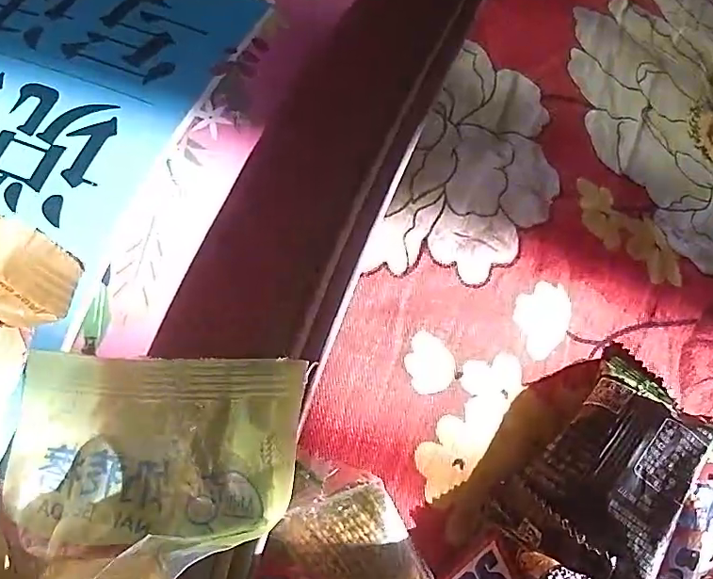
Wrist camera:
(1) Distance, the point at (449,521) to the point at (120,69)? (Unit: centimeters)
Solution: 16.4 centimeters
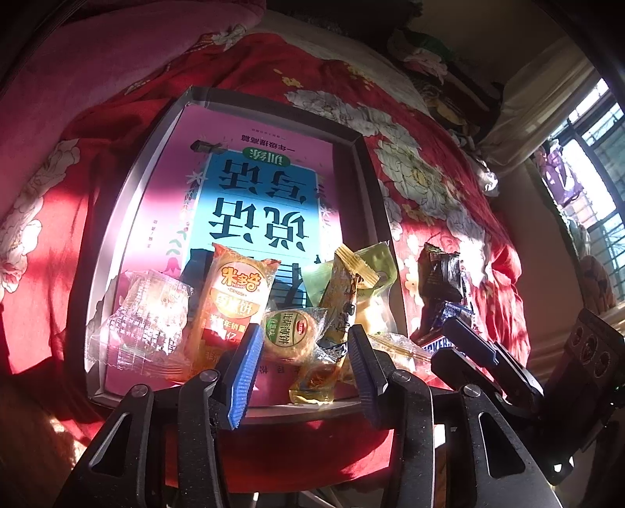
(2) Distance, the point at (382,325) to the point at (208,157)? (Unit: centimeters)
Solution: 21.1 centimeters
